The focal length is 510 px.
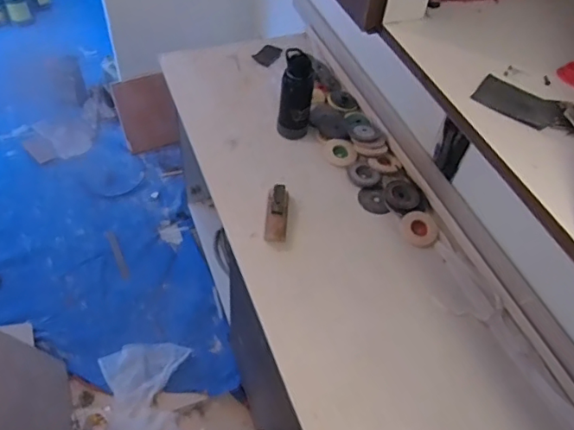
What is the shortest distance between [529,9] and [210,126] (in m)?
0.914

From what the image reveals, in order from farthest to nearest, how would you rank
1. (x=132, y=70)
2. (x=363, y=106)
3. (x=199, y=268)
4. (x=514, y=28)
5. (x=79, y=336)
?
(x=132, y=70)
(x=199, y=268)
(x=79, y=336)
(x=363, y=106)
(x=514, y=28)

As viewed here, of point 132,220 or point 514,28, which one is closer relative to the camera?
point 514,28

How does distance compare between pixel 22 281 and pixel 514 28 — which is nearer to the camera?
pixel 514 28

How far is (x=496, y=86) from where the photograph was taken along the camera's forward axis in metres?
0.691

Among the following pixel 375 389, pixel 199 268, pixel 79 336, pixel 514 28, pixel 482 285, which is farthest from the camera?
pixel 199 268

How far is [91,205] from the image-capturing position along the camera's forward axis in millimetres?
2428

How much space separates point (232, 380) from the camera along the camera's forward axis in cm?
197.8

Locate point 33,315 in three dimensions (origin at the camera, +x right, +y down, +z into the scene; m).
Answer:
(-1.049, 0.417, 2.094)

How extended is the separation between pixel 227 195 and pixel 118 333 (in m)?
1.025

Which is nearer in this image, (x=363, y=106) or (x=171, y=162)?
(x=363, y=106)

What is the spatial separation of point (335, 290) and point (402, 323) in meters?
0.171

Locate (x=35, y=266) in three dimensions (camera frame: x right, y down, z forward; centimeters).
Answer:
(-108.8, 22.2, 218.6)

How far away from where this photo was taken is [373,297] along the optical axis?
1213 millimetres

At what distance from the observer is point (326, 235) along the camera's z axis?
130.4 cm

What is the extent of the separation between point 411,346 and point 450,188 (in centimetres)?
45.6

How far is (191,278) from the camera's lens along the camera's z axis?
2.272 meters

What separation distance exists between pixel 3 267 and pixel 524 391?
2066mm

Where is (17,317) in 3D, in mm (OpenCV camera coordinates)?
(-1125, 428, 2114)

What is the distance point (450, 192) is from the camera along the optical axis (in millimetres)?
1364

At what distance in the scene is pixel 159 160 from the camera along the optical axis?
2.695 metres

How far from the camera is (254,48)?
1.780 meters

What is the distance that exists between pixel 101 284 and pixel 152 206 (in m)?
0.475
